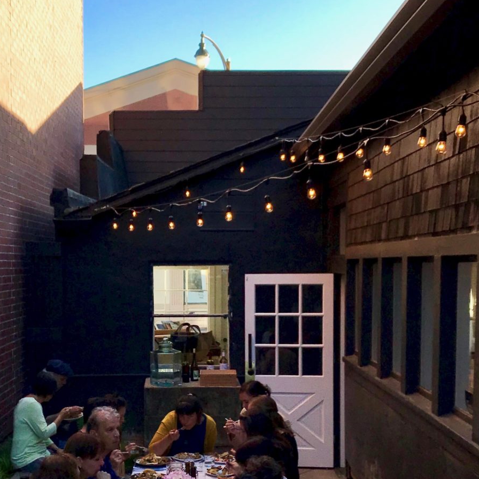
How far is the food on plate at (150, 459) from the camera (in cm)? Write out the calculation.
Edge pixels: (135, 460), (170, 460)
True span ≈ 27.7 cm
Span in pixels = 170 - 135 = 35 px
Focal length ≈ 800 px
Depth = focal length × true span / span in pixels = 800 × 27.7 / 35 = 633.1 cm
